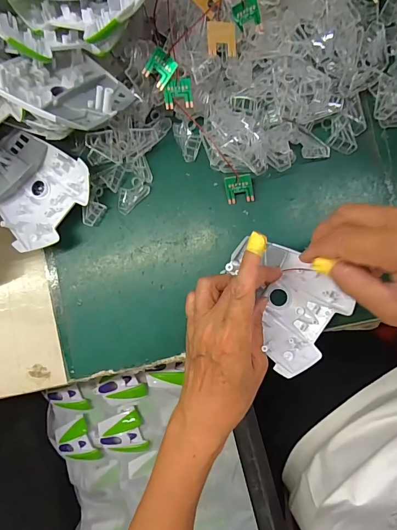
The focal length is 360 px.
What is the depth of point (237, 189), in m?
0.331
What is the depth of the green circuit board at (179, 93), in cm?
31.3
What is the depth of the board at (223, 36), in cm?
29.7
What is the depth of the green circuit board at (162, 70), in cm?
30.7
